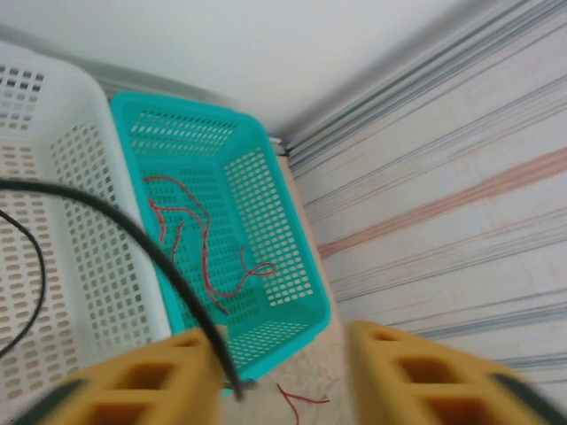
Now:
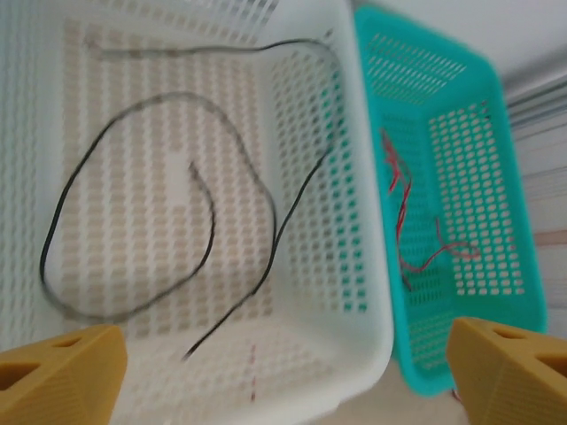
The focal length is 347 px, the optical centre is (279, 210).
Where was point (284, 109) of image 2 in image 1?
[66, 182]
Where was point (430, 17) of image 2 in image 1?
[209, 85]
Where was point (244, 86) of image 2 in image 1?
[23, 167]
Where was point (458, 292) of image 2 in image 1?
[271, 304]
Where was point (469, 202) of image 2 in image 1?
[263, 229]
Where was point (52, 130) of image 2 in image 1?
out of view
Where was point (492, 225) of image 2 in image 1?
[282, 244]
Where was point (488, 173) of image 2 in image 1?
[272, 204]
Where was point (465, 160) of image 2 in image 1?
[255, 196]
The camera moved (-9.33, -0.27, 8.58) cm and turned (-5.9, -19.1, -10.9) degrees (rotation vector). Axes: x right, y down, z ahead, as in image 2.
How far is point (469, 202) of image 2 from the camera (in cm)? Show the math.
Same point in image 1: (263, 229)
Lens distortion: small
Without the rotation = (263, 229) rotated by (5.9, 19.1, 10.9) degrees = (381, 201)
Disparity in x = 381 - 469 = -88 px
Pixels from centre = 381 - 279 = 102 px
Depth = (focal length × move right - pixels from centre × move ahead) / disparity = (347 × (-9.33) - 102 × 8.58) / (-88) = (-3237.51 - 875.16) / (-88) = -4112.67 / (-88) = 46.7 cm
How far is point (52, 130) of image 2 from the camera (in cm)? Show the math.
Same point in image 1: out of view, so can't triangulate
Depth ≈ 25.0 cm
